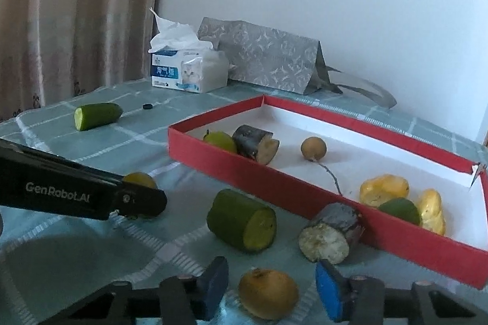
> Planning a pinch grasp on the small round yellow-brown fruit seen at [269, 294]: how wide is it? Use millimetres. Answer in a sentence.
Side to side, the width of the small round yellow-brown fruit seen at [269, 294] is about 28 mm.
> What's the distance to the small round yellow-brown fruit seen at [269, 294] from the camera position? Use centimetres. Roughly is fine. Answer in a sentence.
The z-distance from the camera to the small round yellow-brown fruit seen at [269, 294] is 13 cm.
